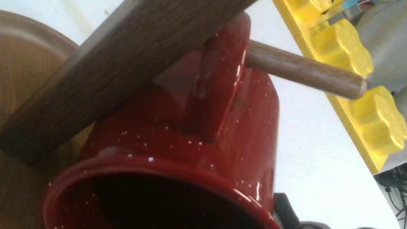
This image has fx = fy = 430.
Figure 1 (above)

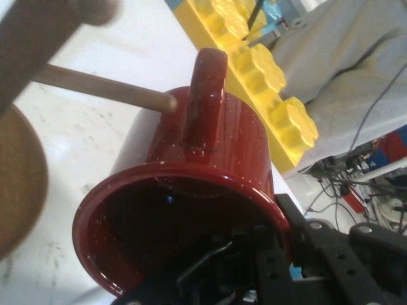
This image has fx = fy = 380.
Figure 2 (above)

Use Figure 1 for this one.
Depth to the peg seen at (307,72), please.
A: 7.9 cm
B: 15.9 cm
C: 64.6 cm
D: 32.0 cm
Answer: B
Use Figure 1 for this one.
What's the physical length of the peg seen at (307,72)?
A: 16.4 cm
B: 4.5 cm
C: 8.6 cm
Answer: B
